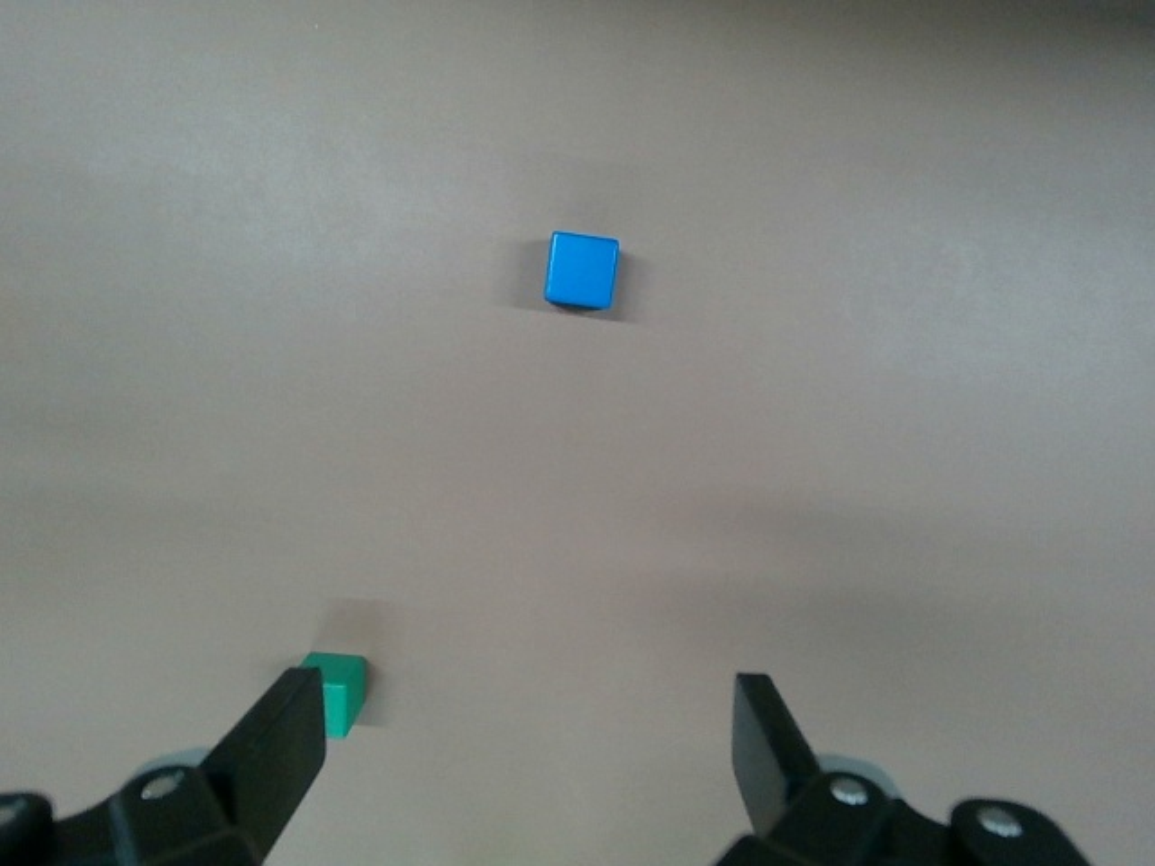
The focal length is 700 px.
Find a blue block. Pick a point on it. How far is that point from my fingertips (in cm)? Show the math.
Where the fingertips would meet: at (536, 690), depth ~ 16.4 cm
Blue block: at (583, 260), depth ~ 50.6 cm
Forward = object depth - fingertip depth = 50.6 - 16.4 = 34.2 cm
Right of the fingertips ~ 1.2 cm
Down from the fingertips ~ -18.7 cm
Distance = sqrt(forward**2 + right**2 + down**2) = sqrt(34.2**2 + 1.2**2 + (-18.7)**2) = 39.0 cm
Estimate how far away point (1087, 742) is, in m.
0.635
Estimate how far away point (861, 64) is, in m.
0.533
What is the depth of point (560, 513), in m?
0.590
